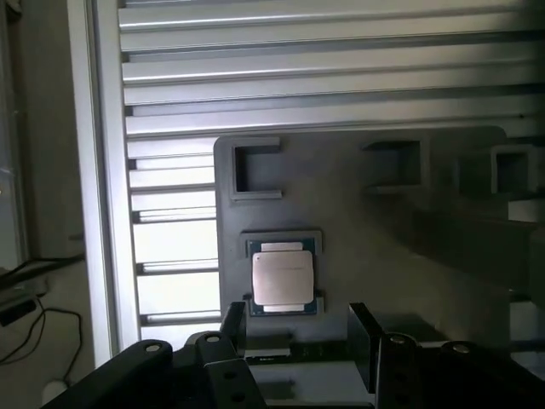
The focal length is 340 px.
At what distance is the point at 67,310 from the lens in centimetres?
108.0

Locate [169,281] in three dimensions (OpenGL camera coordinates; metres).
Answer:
(-0.077, -0.055, -0.251)

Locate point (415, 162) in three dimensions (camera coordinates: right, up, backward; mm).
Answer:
(92, 29, -214)

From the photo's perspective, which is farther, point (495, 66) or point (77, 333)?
point (77, 333)

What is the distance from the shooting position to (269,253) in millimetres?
229

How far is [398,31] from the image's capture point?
24.4 cm

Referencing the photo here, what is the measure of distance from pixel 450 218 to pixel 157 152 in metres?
0.201

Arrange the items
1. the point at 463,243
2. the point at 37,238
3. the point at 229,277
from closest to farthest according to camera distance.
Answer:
the point at 463,243, the point at 229,277, the point at 37,238

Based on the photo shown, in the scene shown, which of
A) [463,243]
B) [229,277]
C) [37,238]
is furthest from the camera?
[37,238]

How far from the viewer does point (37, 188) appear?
41.66 inches

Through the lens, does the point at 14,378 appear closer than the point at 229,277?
No

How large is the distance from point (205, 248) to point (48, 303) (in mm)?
1110

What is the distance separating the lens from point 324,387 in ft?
0.811

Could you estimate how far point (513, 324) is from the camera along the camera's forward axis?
253mm

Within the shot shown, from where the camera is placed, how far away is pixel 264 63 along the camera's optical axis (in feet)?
0.803

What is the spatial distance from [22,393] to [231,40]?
1.363 m

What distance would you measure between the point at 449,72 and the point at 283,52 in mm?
124

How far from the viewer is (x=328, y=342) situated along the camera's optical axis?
244mm

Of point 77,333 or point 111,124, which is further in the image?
point 77,333

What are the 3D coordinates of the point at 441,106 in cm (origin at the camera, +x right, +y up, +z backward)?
(12.6, 7.5, -24.6)

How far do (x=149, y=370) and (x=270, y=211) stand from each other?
0.529 ft

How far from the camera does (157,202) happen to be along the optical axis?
249 millimetres

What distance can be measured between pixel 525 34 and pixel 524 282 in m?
0.217
